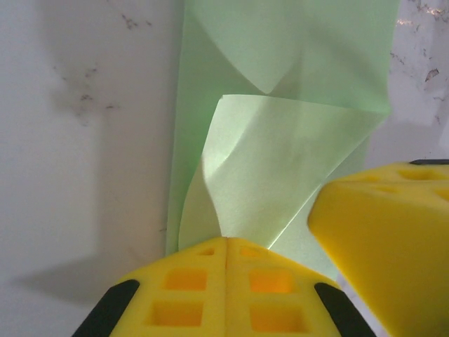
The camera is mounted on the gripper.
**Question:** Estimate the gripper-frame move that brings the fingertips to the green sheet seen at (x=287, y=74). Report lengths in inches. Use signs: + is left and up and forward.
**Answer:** -0.8, +2.2, +1.0

